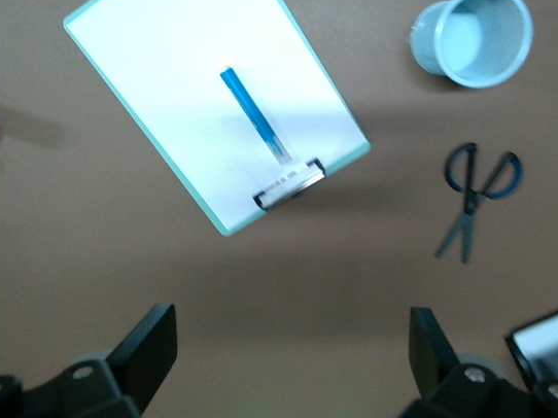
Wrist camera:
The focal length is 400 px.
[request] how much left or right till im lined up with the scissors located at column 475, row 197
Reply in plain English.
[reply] The lateral shift required before the jaws line up with the scissors located at column 475, row 197 is 20.9 centimetres to the right.
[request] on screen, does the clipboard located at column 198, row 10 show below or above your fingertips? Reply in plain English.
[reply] In the image, the clipboard located at column 198, row 10 is above the fingertips.
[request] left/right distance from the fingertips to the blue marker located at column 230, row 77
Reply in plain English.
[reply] The sideways correction needed to align the end effector with the blue marker located at column 230, row 77 is 9.0 centimetres to the left.
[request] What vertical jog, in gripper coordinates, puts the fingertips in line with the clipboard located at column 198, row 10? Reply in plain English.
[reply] The up/down offset of the clipboard located at column 198, row 10 from the tool axis, in the gripper frame, is 20.6 centimetres up.
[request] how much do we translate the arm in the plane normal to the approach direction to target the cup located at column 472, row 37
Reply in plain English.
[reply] Before approaching the cup located at column 472, row 37, the arm must first move 18.3 centimetres to the right and 17.8 centimetres up.
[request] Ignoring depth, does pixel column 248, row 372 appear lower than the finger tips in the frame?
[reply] Yes.
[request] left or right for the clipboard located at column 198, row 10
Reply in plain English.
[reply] The clipboard located at column 198, row 10 is positioned to the gripper's left.
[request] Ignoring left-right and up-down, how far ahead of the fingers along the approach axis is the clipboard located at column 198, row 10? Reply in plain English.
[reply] The axial distance from the jaws to the clipboard located at column 198, row 10 is 30.3 centimetres.
